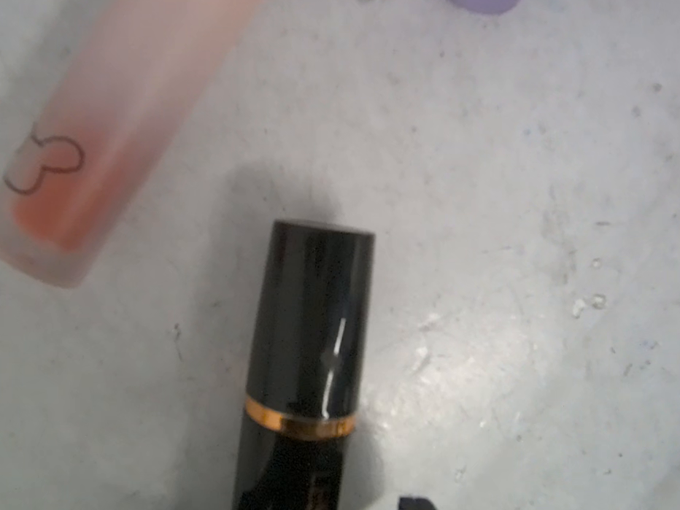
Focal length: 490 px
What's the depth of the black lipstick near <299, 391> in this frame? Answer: 0.077 metres
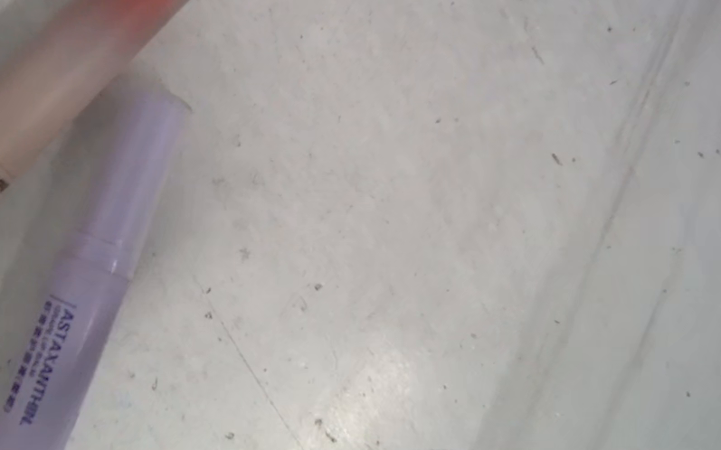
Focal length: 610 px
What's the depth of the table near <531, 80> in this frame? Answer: 0.202 metres
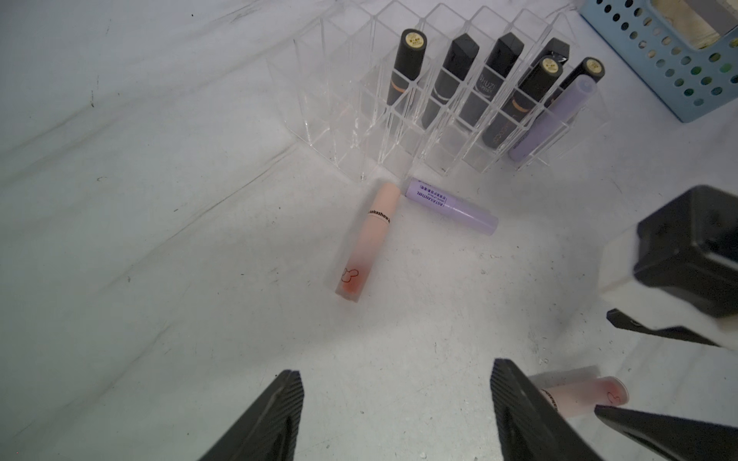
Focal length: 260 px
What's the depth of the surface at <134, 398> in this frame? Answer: 0.156 metres
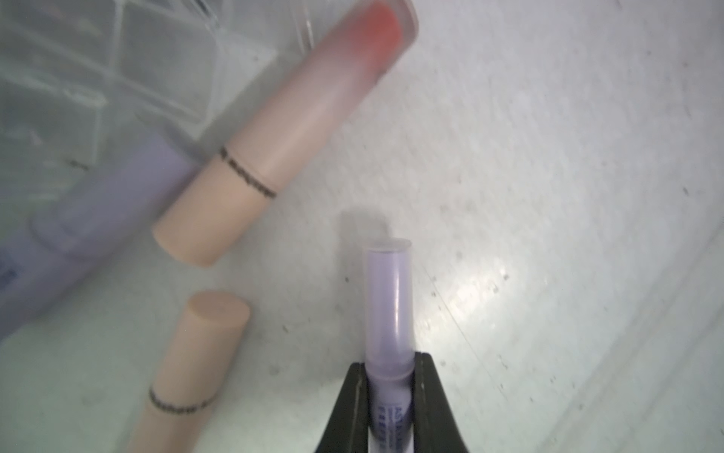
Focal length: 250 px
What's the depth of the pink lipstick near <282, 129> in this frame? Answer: 0.069 metres
